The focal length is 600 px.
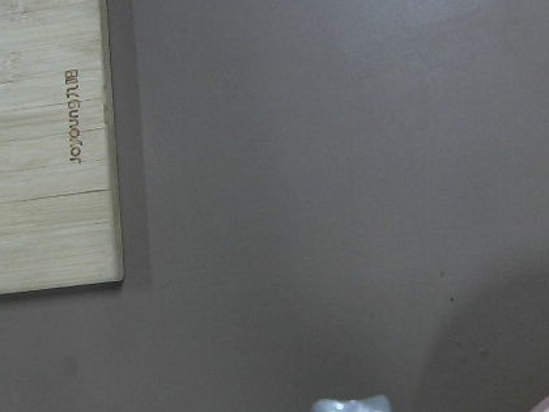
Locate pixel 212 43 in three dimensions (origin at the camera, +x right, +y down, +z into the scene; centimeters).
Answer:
(-4.6, -12.1, 44.6)

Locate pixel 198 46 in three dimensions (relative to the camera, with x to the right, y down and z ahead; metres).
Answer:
(-0.057, -0.119, 0.448)

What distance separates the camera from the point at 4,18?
0.457 metres

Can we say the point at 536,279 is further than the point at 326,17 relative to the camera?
No

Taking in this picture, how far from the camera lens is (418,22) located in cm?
42.2

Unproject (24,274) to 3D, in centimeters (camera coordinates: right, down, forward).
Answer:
(-17.6, 4.7, 43.9)

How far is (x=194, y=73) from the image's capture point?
1.465 ft

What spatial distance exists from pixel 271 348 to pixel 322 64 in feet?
0.665

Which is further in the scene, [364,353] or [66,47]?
[66,47]

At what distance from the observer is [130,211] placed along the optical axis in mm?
446

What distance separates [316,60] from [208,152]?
103 millimetres

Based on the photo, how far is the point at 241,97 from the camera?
1.441 feet

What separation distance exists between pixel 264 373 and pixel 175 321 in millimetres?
72

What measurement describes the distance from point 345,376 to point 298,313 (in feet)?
0.169

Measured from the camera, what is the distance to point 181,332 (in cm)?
43.3

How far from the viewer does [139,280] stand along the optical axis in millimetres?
441

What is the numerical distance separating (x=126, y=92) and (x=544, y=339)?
1.116ft

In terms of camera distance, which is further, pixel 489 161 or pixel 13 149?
pixel 13 149

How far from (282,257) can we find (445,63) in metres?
0.178

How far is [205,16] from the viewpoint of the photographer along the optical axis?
44.9cm

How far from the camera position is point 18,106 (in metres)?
0.449
